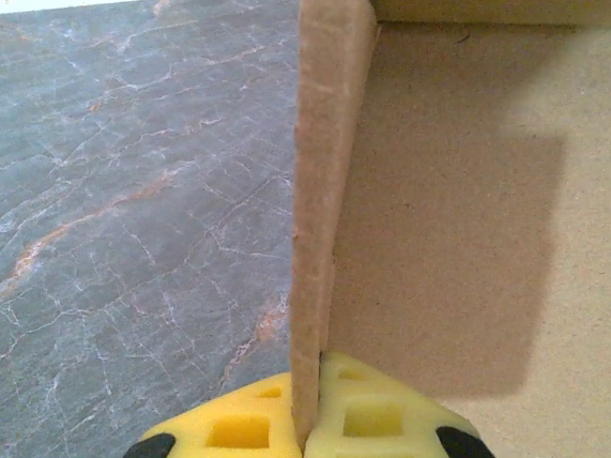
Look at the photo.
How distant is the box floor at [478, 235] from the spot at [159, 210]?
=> 15.1 centimeters
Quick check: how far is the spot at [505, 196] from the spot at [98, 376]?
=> 15.1 centimeters
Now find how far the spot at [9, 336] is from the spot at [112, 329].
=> 3.9 centimeters
